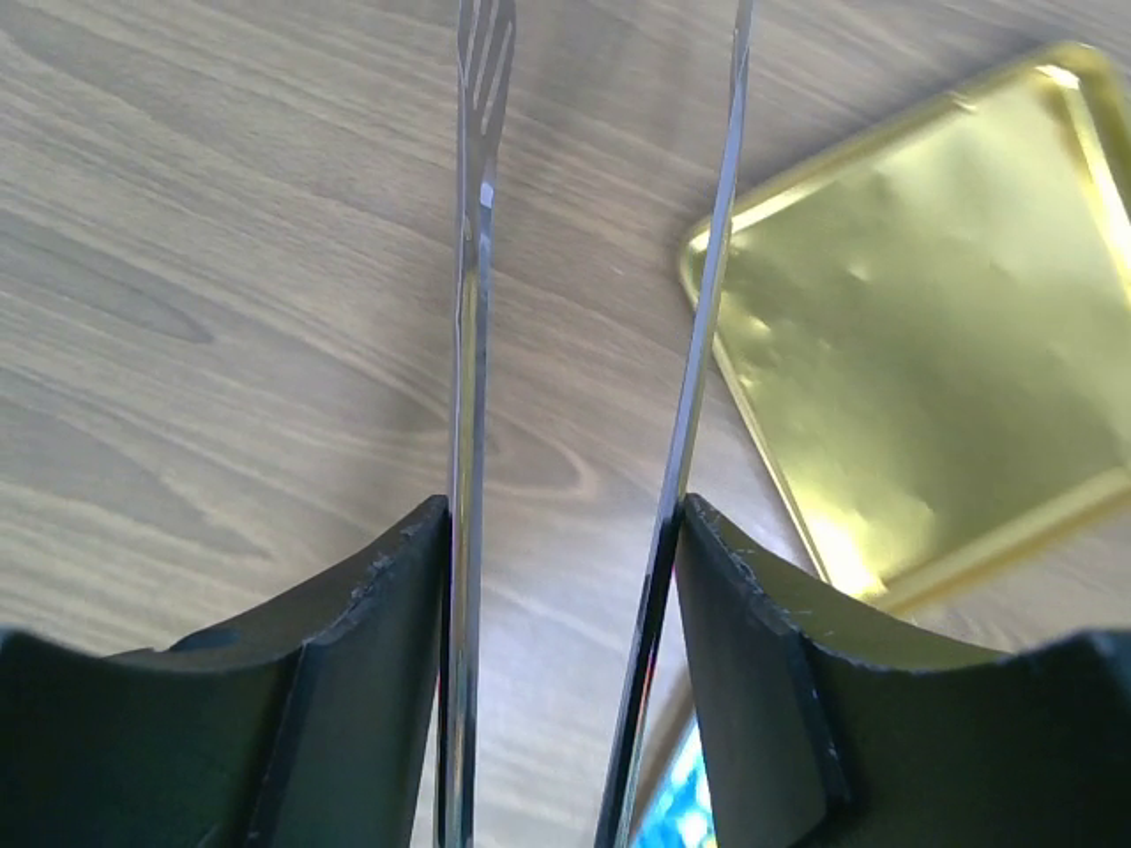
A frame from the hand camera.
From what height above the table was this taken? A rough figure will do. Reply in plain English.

It's 0.27 m up.

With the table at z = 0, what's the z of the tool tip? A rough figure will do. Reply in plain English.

I'd estimate 0.12 m.

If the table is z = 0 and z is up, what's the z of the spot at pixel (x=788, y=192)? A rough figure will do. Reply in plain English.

Its height is 0.00 m.

